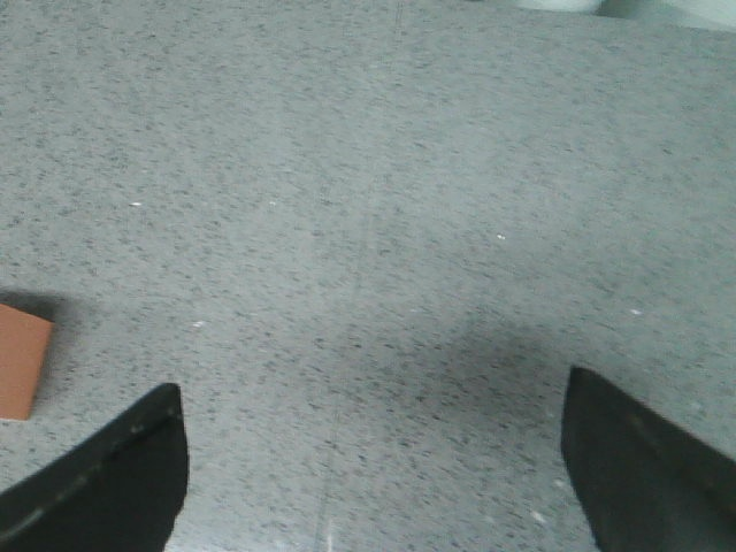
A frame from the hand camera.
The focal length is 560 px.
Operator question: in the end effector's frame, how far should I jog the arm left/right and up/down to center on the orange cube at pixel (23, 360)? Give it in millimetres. The in-plane displacement from the gripper axis to the orange cube at pixel (23, 360) amounts to 200 millimetres left and 96 millimetres down.
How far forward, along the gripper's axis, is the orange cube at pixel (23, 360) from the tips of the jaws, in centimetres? Estimated 18.7 centimetres.
